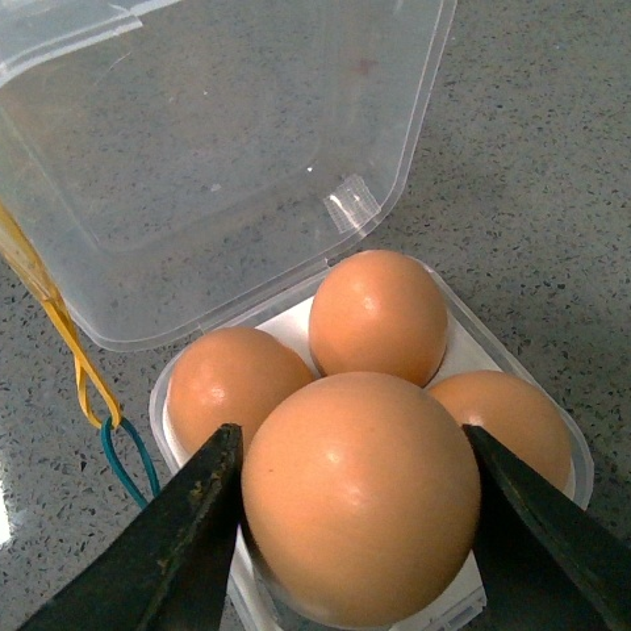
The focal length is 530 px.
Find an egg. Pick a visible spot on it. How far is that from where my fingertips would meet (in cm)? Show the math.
Where the fingertips would meet: pixel (339, 439), depth: about 10.0 cm
Egg: pixel (363, 487), depth: about 7.5 cm
Ahead = object depth - fingertip depth = 7.5 - 10.0 = -2.5 cm
Right of the fingertips: about 0.2 cm
Down from the fingertips: about 0.1 cm
Straight-line distance = sqrt(ahead^2 + right^2 + down^2) = sqrt((-2.5)^2 + 0.2^2 + 0.1^2) = 2.5 cm
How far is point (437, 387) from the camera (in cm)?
13.4
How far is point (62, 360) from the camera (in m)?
0.209
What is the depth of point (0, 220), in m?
0.095
